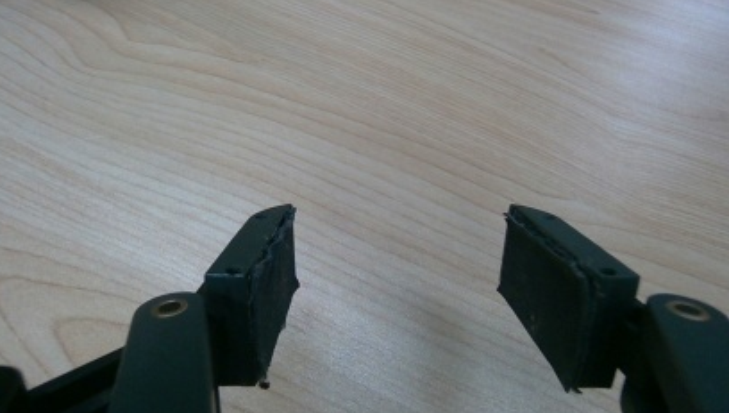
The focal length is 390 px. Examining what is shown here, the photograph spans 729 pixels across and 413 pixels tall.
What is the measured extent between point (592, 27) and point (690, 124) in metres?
0.081

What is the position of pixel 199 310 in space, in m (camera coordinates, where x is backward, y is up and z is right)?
(-0.066, -0.018, -0.028)

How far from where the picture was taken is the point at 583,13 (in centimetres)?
23.7

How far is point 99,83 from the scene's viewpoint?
177 mm

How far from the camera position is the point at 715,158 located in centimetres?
18.0

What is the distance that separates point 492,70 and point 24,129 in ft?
0.706

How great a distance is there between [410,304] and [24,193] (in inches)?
5.84

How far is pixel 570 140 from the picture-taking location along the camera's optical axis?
0.588 ft

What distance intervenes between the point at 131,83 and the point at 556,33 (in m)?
0.228

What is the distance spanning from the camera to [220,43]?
197mm

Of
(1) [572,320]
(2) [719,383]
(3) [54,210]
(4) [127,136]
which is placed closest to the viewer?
(2) [719,383]

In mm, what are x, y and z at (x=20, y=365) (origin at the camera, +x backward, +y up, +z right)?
(-115, -47, -102)

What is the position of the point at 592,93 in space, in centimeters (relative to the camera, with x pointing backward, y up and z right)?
(-19.8, 5.8, 11.7)

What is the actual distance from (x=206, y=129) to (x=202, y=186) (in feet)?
0.099

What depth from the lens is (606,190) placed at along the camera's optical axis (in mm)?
165

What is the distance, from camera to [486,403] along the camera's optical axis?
11.8 cm

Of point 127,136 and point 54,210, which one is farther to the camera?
point 127,136

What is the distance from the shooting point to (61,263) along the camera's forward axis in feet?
0.431

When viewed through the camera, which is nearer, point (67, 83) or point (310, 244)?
point (310, 244)

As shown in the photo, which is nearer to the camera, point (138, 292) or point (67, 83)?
point (138, 292)

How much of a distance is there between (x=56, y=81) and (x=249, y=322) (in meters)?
0.177

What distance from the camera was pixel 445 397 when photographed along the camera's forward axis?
0.388ft

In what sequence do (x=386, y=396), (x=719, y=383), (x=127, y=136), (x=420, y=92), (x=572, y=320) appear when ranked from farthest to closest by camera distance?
(x=420, y=92), (x=127, y=136), (x=386, y=396), (x=572, y=320), (x=719, y=383)
